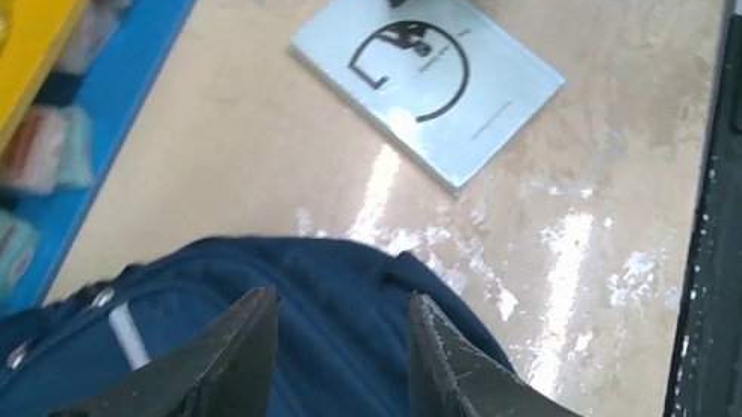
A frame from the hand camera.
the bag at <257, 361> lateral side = left
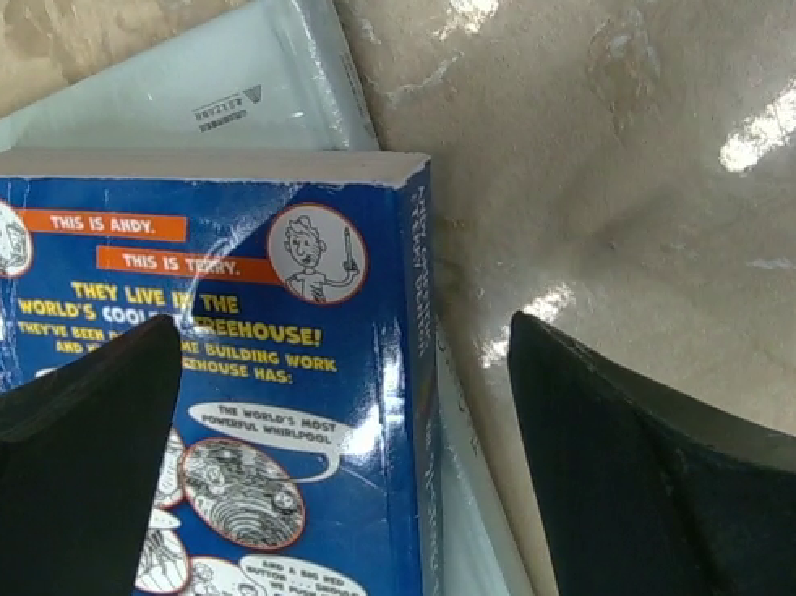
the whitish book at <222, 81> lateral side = left
